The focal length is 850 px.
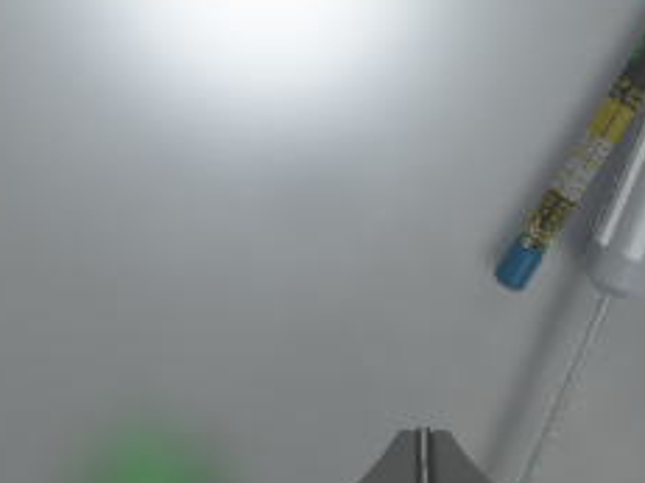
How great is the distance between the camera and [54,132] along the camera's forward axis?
0.508ft

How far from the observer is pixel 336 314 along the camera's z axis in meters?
0.18

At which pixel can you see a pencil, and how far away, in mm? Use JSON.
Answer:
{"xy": [632, 85], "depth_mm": 159}

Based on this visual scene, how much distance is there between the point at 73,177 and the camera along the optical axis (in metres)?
0.16

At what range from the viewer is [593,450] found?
0.666 ft

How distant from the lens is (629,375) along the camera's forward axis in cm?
19.6

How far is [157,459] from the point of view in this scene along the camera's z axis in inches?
7.29

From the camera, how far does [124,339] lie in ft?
0.57
